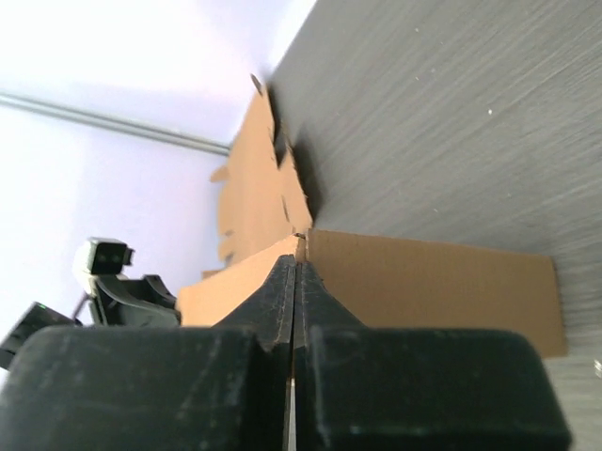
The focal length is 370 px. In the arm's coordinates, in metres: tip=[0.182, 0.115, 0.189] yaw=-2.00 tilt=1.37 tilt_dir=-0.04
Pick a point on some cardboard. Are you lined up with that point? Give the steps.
Cardboard: pixel (393, 282)
Where the gripper would land, going straight down: (377, 276)
Error right in the picture ≈ 0.002 m
Error up in the picture ≈ -0.002 m
Picture right, in the arm's axes = (cos(yaw), sin(yaw)) = (cos(-2.00), sin(-2.00)) = (-0.416, -0.909)
Picture up, in the arm's axes = (-sin(yaw), cos(yaw)) = (0.909, -0.416)
Move = error right × picture right + error up × picture up = 0.002 × (-0.416, -0.909) + (-0.002) × (0.909, -0.416) = (-0.003, -0.001) m
Target = tip + move = (0.182, 0.115) + (-0.003, -0.001) = (0.179, 0.114) m
Distance to move = √((-0.003)² + (-0.001)²) = 0.003 m
Lined up (within 0.02 m)? 0.003 < 0.02, so yes
